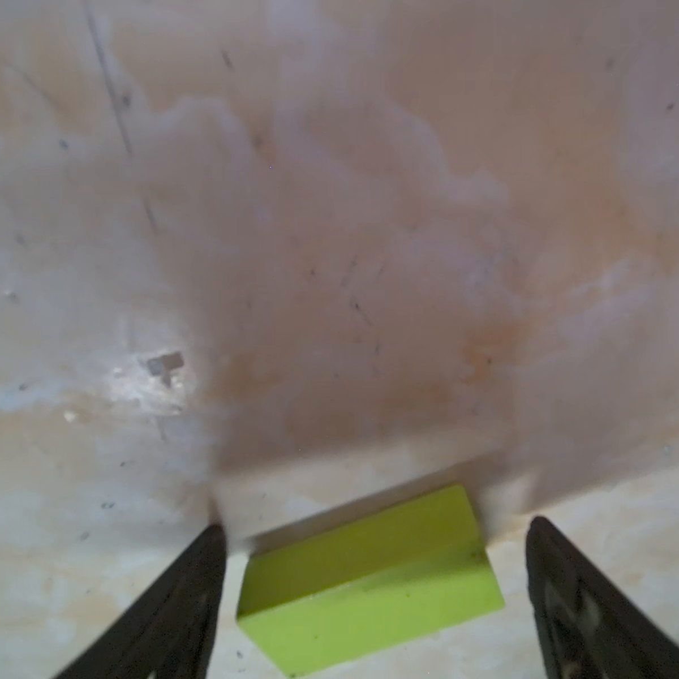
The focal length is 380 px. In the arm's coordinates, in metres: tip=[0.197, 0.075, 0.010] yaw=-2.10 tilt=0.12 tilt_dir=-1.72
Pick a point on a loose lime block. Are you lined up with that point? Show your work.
Loose lime block: at (370, 593)
Spot straight below the gripper: (370, 552)
Gap right in the picture ≈ -0.001 m
Gap up in the picture ≈ -0.006 m
Picture right, in the arm's axes = (cos(yaw), sin(yaw)) = (cos(-2.10), sin(-2.10)) = (-0.505, -0.863)
Picture up, in the arm's axes = (-sin(yaw), cos(yaw)) = (0.863, -0.505)
Move = gap right × picture right + gap up × picture up = -0.001 × (-0.505, -0.863) + (-0.006) × (0.863, -0.505) = (-0.005, 0.004) m
Target = tip + move = (0.197, 0.075) + (-0.005, 0.004) = (0.192, 0.079) m
Length of the move = √((-0.005)² + 0.004²) = 0.006 m
Lined up (within 0.02 m)? 0.006 < 0.02, so yes
